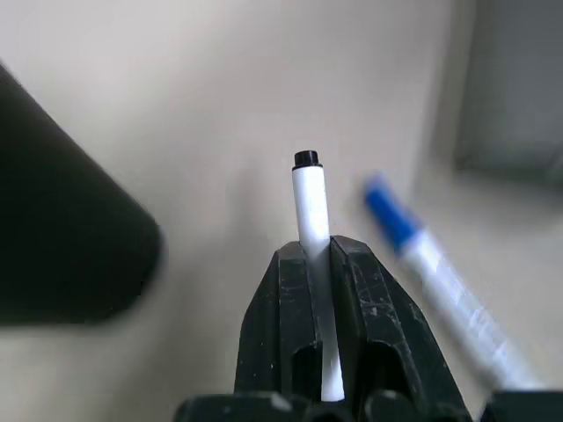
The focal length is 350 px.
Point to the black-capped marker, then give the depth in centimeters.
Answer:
(310, 212), 9.6 centimeters

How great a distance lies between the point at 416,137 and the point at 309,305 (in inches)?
4.43

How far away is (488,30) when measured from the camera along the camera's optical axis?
16.3cm

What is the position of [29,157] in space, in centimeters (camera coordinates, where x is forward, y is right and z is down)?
(7.7, -5.7, -1.2)

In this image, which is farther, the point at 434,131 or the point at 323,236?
the point at 434,131

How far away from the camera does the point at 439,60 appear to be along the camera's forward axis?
0.534ft

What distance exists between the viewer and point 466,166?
14.5 centimetres

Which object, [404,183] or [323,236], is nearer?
[323,236]

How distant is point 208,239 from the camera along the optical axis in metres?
0.147

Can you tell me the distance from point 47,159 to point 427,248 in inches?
5.10

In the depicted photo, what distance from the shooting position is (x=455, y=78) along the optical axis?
15.8 cm

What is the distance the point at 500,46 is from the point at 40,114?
181 mm

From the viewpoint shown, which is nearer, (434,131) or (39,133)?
(39,133)

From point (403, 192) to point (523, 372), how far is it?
78mm

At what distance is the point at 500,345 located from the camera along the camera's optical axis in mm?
125

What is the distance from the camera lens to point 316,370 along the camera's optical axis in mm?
61

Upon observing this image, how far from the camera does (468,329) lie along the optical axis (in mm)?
127

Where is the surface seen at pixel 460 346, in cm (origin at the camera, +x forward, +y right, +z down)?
(12.6, 6.6, 5.0)
